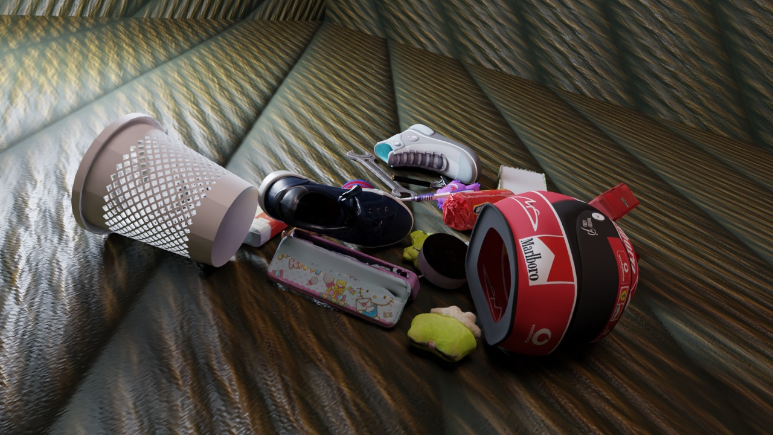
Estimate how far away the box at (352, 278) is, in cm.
82.7
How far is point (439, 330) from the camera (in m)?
0.739
